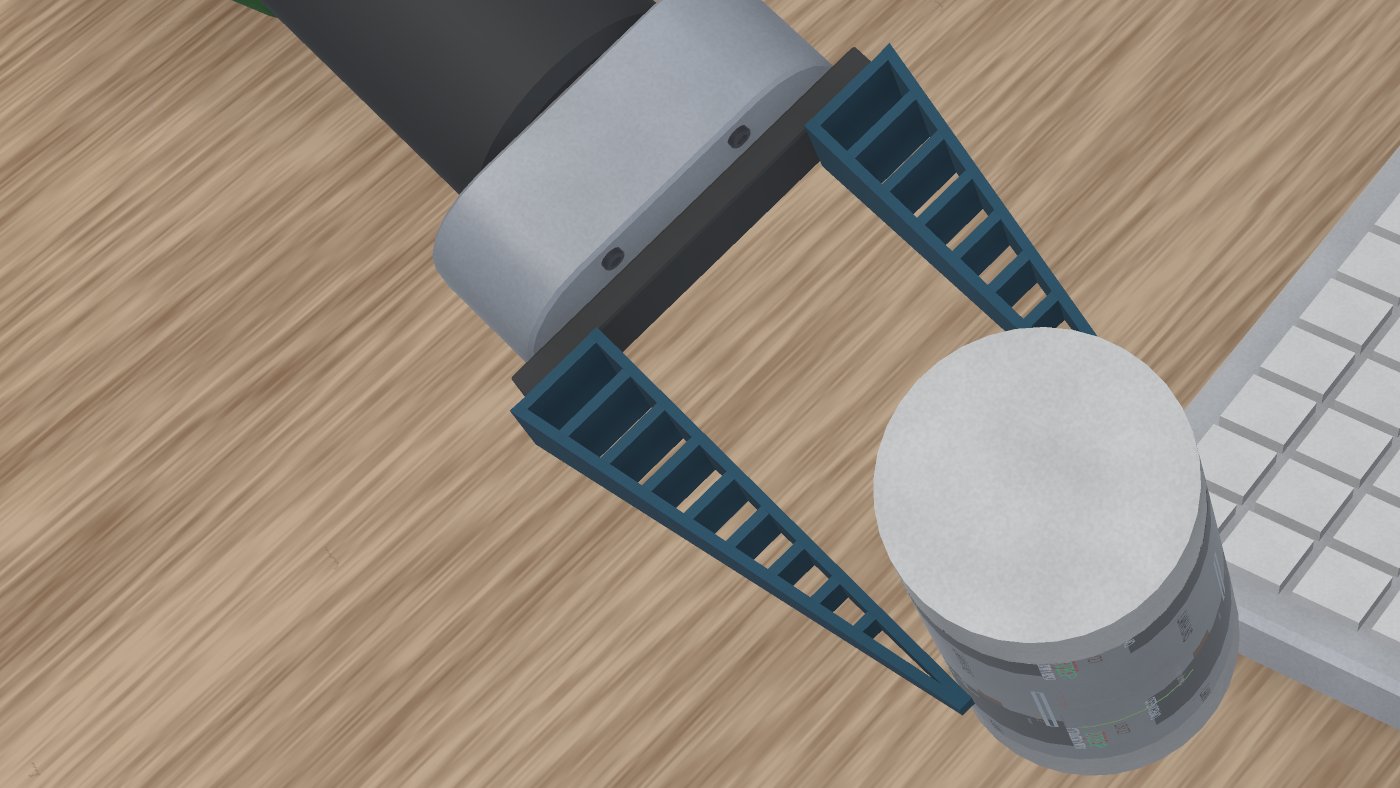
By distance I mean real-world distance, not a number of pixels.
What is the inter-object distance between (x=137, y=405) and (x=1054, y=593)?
31.3 cm

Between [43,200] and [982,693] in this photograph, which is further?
[43,200]

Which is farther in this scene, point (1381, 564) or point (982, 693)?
point (1381, 564)

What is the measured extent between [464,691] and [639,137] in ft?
0.494

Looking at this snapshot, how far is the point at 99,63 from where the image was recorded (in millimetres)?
1033

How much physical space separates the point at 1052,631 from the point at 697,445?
0.115m

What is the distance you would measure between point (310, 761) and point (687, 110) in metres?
0.172

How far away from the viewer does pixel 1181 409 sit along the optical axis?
0.707m

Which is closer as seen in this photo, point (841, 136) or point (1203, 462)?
point (841, 136)

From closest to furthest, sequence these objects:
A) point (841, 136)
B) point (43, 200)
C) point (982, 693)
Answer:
point (982, 693) < point (841, 136) < point (43, 200)

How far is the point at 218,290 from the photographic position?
977 millimetres

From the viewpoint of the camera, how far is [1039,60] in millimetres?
1039

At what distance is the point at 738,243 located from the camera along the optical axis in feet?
3.250

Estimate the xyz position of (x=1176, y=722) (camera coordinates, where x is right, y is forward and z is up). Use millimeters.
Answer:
(89, 780, -62)

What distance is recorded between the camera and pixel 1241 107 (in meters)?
1.028

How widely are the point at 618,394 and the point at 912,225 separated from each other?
0.065 metres

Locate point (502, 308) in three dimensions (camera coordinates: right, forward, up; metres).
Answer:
(-0.038, 0.803, 0.017)

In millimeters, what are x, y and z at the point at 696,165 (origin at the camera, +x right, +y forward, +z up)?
(-1, 798, 44)

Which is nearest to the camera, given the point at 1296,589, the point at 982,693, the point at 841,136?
the point at 982,693

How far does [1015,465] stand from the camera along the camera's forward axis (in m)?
0.710

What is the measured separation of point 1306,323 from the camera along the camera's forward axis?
0.951 m

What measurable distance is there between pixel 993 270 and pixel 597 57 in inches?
8.01

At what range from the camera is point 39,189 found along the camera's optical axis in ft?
3.282
